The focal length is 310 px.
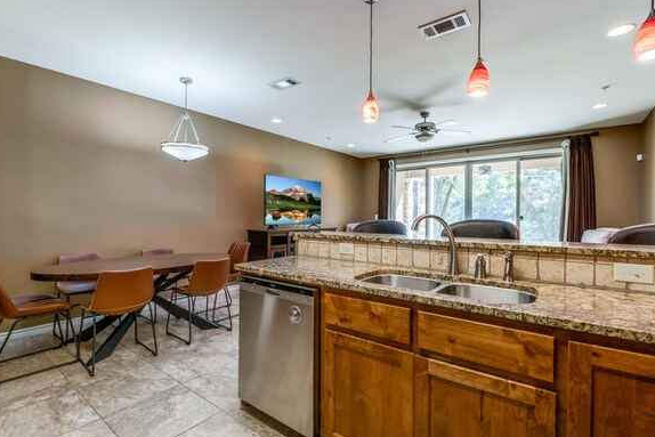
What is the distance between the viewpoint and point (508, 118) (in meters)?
4.74

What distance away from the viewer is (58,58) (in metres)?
2.86

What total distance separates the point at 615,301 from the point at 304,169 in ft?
17.8

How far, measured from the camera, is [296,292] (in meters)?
1.58

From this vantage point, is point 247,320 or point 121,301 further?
point 121,301

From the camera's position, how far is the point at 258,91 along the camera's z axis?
3.65 meters

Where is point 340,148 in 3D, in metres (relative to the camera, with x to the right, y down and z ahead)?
(0.27, -1.53, 6.86)

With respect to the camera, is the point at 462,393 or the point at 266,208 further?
the point at 266,208

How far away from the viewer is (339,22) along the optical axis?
7.85 ft

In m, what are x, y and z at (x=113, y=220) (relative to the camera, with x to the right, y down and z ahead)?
(-2.53, 0.03, 3.56)

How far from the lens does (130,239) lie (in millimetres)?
3705

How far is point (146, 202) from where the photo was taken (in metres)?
3.85

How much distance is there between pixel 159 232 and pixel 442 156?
570 centimetres

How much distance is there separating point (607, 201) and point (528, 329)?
19.0ft

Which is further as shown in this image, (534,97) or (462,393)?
(534,97)

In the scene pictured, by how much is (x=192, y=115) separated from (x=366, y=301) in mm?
4001

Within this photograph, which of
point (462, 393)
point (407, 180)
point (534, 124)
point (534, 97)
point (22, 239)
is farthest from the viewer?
point (407, 180)

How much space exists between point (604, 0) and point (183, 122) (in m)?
4.34

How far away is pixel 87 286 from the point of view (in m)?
2.97

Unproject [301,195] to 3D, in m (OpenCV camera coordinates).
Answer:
(-0.51, -0.44, 5.97)

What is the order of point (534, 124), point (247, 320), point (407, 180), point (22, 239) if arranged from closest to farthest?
point (247, 320) → point (22, 239) → point (534, 124) → point (407, 180)

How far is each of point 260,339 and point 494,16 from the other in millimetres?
2762

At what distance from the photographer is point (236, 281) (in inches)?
190
